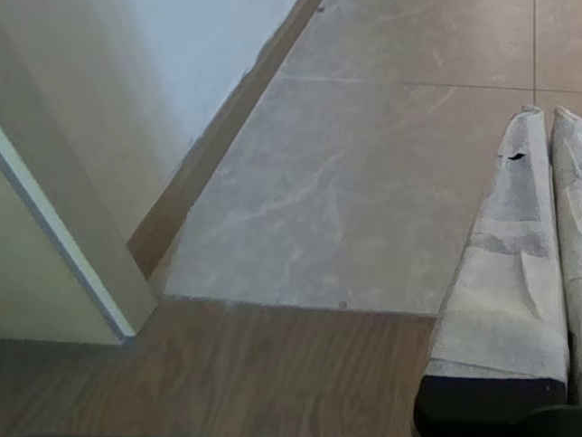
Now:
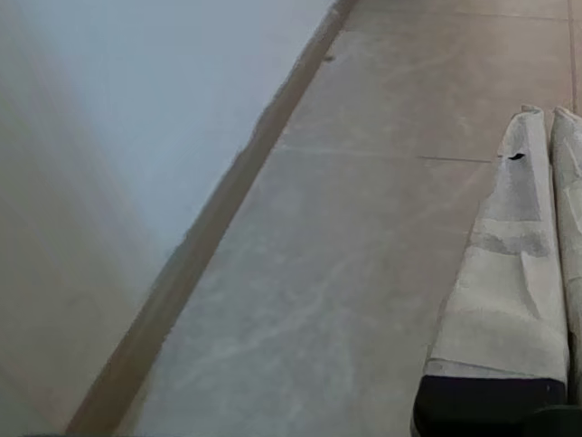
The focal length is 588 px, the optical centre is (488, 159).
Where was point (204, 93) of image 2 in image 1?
[218, 17]
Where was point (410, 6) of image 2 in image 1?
out of view
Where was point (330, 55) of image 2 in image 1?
[321, 7]
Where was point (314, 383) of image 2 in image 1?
[312, 237]
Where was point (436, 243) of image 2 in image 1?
[412, 143]
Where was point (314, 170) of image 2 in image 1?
[309, 92]
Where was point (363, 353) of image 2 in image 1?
[352, 217]
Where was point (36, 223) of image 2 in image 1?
[99, 87]
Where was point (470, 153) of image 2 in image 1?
[442, 80]
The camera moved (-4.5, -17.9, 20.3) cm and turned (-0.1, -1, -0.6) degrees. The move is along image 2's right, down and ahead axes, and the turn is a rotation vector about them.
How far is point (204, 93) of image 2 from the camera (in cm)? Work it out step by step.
In image 1: (218, 17)
Lens distortion: small
Corrected for the turn = (218, 17) rotated by (0.1, 1, 0.6) degrees = (232, 14)
Disparity in y = 14 - 93 = -79 px
Pixels from centre = 14 - 159 = -145 px
Depth = (focal length · move down - pixels from centre · move ahead) / disparity = (588 · (-17.9) - (-145) · 20.3) / (-79) = (-10525.2 - (-2943.5)) / (-79) = -7581.7 / (-79) = 96.0 cm
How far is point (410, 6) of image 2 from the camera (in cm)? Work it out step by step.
In image 1: out of view, so can't triangulate
Depth by eye ≈ 168.5 cm
